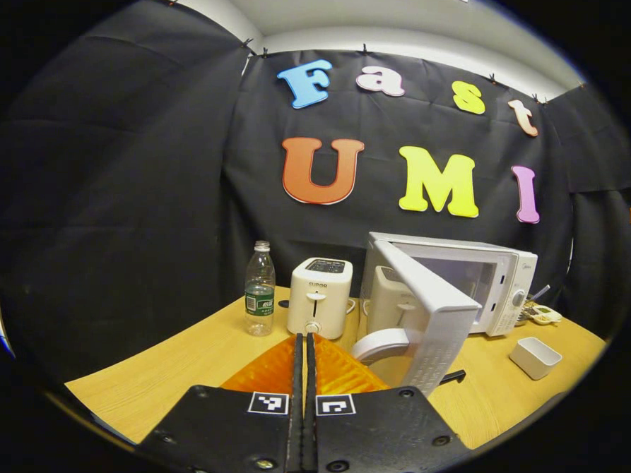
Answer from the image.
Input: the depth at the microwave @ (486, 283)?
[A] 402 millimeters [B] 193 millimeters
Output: A
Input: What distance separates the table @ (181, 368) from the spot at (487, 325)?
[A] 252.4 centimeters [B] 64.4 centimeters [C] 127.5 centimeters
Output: B
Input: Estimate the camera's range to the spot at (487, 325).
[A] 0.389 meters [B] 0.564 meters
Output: A
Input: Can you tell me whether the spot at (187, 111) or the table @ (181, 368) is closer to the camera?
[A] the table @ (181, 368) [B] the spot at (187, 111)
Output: A
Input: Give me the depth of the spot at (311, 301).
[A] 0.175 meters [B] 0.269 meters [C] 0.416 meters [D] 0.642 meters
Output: C
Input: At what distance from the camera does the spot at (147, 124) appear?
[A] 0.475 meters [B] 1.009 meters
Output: A
